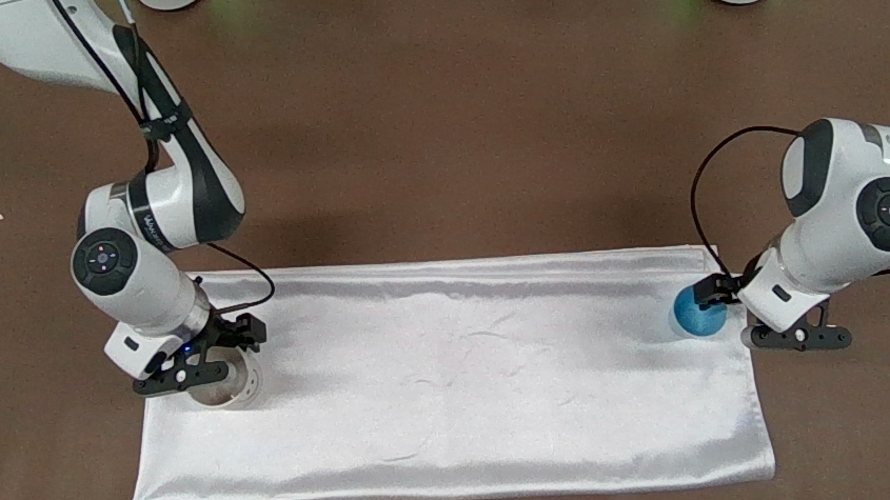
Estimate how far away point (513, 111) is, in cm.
118.8
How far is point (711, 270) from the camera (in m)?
1.07
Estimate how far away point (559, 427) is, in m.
1.00
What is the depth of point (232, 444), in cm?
100.8
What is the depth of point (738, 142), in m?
1.16
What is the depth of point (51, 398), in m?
1.04
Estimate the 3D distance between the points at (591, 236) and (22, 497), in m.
0.93
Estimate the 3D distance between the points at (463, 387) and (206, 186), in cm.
48.2
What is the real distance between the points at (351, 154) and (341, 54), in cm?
20.0
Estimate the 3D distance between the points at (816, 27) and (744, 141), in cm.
27.4
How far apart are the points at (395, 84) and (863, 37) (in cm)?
83.6
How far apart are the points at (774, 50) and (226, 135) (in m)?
0.96
